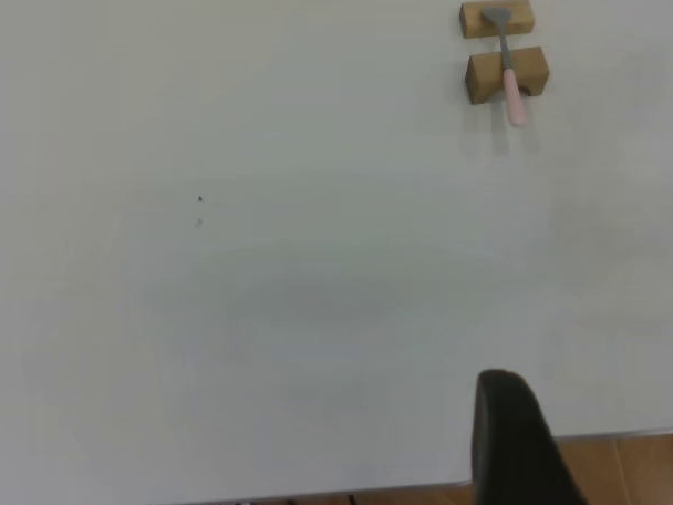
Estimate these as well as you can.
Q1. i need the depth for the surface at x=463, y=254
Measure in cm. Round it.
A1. 51 cm

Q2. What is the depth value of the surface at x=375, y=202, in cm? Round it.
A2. 54 cm

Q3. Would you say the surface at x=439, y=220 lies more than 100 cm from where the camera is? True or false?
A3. false

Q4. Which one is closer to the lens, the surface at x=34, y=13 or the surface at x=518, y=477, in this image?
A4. the surface at x=518, y=477

